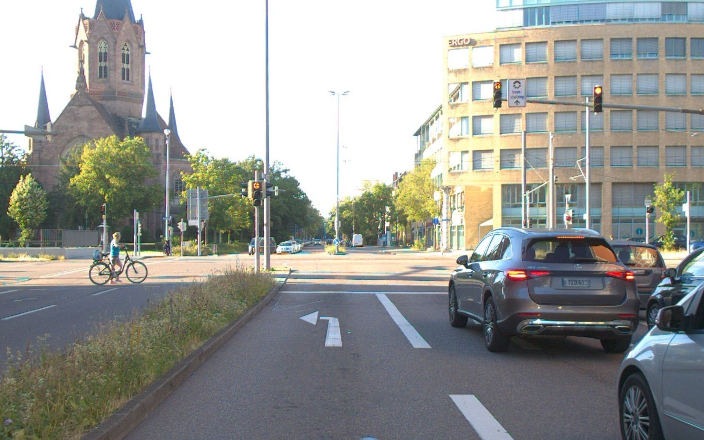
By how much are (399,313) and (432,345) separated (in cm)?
440

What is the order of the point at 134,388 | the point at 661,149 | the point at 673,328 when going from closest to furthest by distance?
1. the point at 673,328
2. the point at 134,388
3. the point at 661,149

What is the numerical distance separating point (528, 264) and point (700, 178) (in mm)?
77557

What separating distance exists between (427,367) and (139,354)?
337 cm

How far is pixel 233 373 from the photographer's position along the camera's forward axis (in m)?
8.40

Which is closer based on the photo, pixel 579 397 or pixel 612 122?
pixel 579 397

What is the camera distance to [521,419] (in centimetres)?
650

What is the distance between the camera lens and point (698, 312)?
4690 millimetres

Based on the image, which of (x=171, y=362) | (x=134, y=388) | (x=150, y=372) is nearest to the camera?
(x=134, y=388)

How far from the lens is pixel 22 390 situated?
5.99 meters

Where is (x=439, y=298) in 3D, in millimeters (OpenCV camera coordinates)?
(2117, 1829, 18666)

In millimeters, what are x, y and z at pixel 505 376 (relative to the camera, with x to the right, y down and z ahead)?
(1684, 1647, 8443)

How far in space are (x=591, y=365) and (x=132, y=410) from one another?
19.2 feet

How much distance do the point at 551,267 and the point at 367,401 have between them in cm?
370

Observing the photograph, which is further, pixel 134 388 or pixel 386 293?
pixel 386 293

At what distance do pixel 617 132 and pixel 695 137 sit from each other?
8.02 metres

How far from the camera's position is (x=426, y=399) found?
7.16m

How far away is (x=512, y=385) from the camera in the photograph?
26.3 feet

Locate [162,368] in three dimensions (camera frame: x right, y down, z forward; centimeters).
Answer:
(-190, 141, 757)

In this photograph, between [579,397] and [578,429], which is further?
[579,397]

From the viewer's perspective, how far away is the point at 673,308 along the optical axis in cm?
465

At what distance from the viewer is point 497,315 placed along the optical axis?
33.9ft

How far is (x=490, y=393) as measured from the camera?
297 inches
